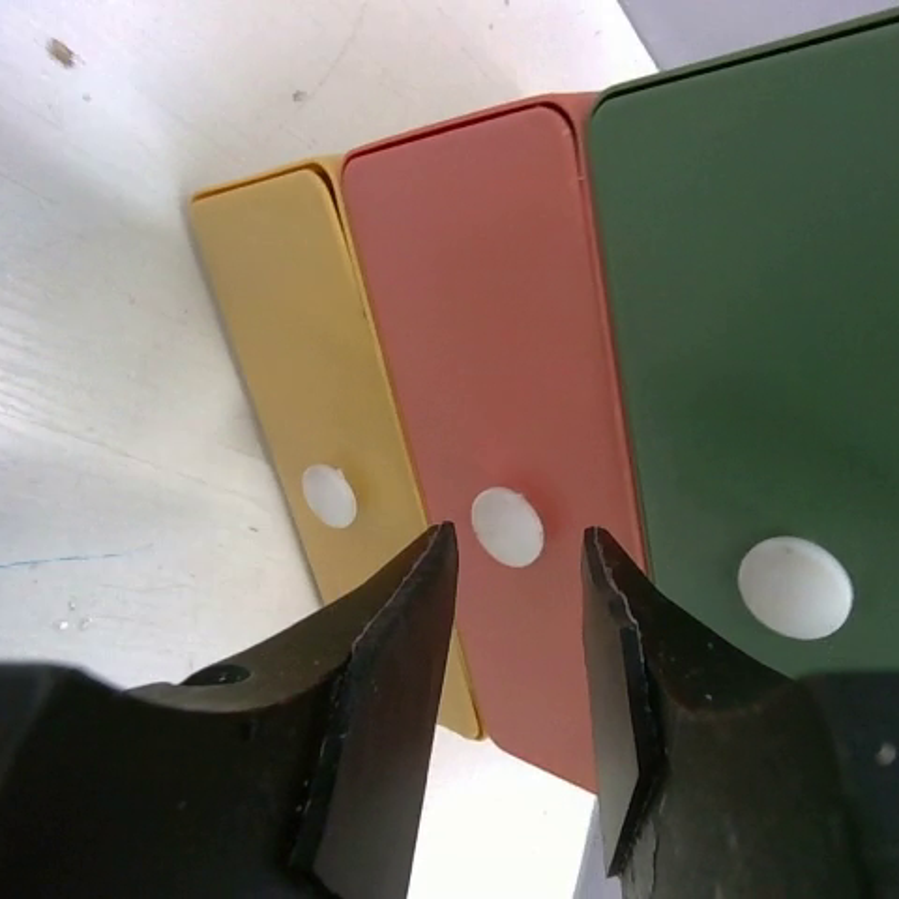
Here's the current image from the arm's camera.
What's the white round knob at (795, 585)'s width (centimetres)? 2.2 centimetres
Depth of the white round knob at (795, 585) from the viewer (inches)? 5.5 inches
